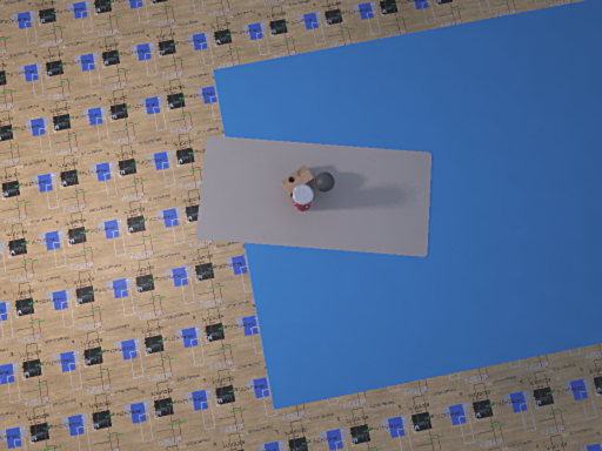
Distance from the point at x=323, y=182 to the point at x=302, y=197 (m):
0.113 m
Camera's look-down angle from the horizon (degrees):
85 deg
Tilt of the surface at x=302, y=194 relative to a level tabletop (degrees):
0 deg
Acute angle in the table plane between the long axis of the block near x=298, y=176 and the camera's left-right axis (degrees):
35 deg
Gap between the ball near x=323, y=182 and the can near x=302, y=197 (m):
0.028 m
